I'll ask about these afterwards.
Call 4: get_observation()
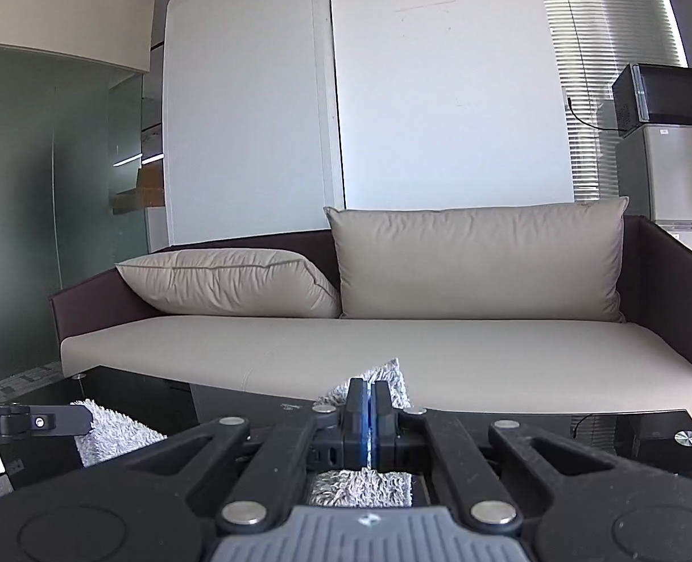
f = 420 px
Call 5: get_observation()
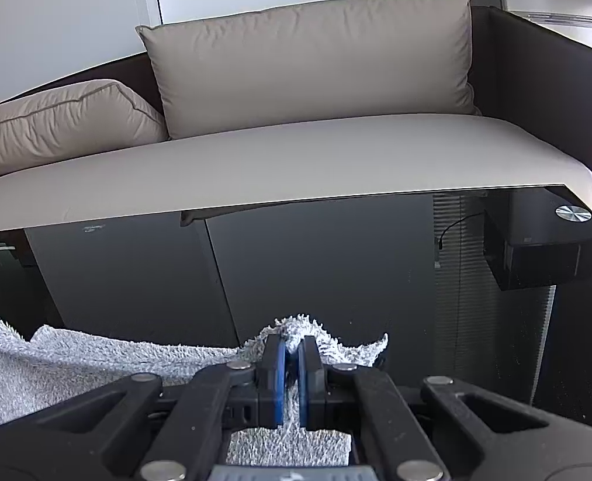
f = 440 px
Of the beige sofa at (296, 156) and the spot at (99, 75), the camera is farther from the spot at (99, 75).
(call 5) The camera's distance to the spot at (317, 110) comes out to 1.13 m.
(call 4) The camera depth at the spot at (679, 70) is 1.04 m.
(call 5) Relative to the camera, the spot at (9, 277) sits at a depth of 0.44 m.
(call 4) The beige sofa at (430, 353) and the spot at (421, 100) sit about 1.04 m from each other.
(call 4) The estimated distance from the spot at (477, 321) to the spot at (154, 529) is 1.17 m.
